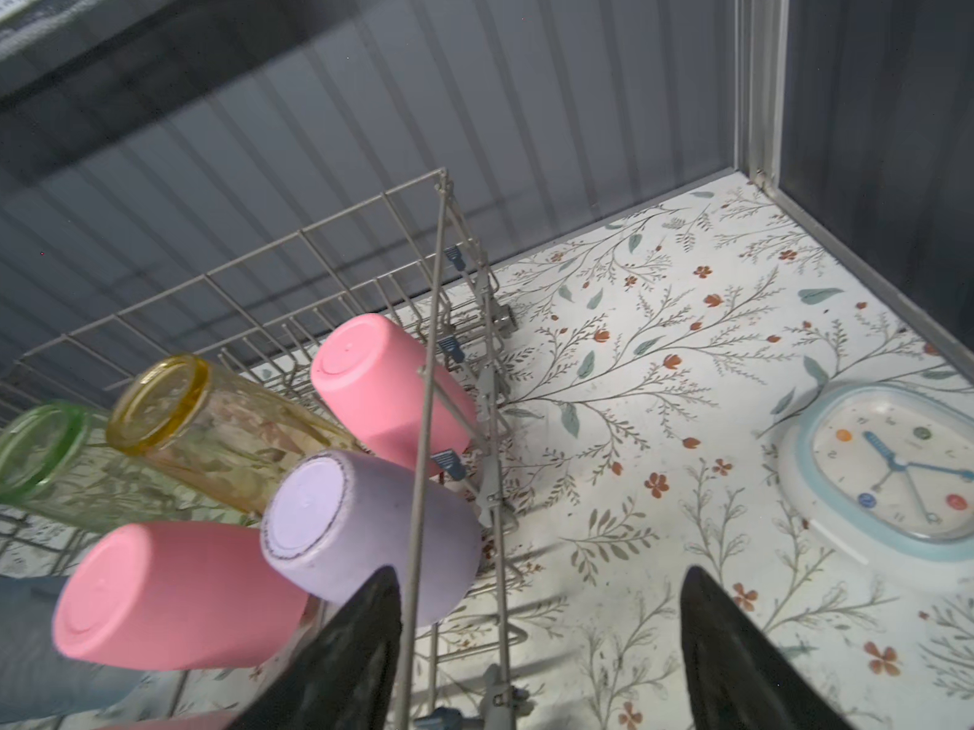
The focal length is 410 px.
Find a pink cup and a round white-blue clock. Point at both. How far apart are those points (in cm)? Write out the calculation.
Pink cup: pixel (174, 598), depth ≈ 21.8 cm
Round white-blue clock: pixel (907, 485), depth ≈ 21.9 cm
Difference in the image plane ≈ 39.2 cm
Depth difference = 21.9 - 21.8 = 0.1 cm
Straight-line distance = √(difference in the image plane² + depth difference²) = √(39.2² + 0.1²) = 39.2 cm
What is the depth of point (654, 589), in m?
0.255
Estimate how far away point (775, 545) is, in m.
0.248
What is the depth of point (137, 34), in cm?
37.6
